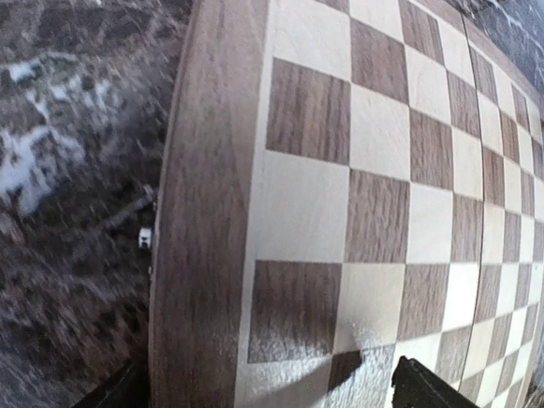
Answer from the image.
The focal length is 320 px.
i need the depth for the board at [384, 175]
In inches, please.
roughly 4.3 in

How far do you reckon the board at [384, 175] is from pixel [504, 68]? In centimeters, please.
roughly 15.8 cm

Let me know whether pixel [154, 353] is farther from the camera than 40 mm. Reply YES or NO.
YES

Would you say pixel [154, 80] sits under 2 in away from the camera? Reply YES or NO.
NO

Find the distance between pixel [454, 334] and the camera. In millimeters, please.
roughly 126 mm

